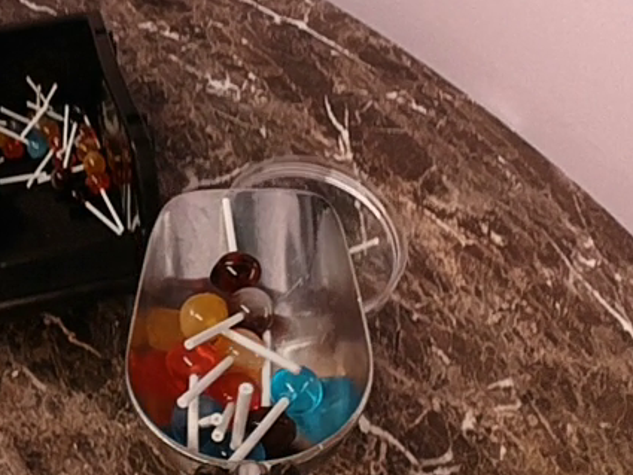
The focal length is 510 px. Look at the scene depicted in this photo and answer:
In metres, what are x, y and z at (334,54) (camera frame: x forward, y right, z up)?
(0.504, 0.022, 0.188)

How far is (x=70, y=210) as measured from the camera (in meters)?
0.274

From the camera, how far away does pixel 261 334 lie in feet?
0.458

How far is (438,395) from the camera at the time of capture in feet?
0.982

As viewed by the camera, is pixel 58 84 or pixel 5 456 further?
pixel 58 84

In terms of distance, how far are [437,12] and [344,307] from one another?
1.638 ft

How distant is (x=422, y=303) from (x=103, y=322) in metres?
0.204

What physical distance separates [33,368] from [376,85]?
39.6 centimetres

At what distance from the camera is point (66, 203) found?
27.5 centimetres

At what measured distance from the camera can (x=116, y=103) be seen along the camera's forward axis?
8.78 inches

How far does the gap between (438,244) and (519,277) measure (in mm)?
75

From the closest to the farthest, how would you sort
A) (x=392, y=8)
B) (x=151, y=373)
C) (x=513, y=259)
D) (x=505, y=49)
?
(x=151, y=373)
(x=513, y=259)
(x=505, y=49)
(x=392, y=8)

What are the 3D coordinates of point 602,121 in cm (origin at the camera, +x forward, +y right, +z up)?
(47.6, 30.6, 11.9)

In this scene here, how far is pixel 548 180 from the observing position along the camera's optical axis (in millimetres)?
484

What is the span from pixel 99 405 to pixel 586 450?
31.5 centimetres

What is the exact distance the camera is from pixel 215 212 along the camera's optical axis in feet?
0.537

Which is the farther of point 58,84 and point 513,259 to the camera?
point 513,259

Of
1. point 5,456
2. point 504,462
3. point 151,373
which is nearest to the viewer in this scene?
point 151,373

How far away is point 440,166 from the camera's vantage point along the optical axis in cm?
43.8

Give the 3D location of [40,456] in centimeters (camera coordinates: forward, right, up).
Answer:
(20.6, -13.0, -10.9)

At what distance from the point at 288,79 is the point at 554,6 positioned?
0.945ft

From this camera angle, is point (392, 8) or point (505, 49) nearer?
point (505, 49)

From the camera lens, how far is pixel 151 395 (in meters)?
0.111
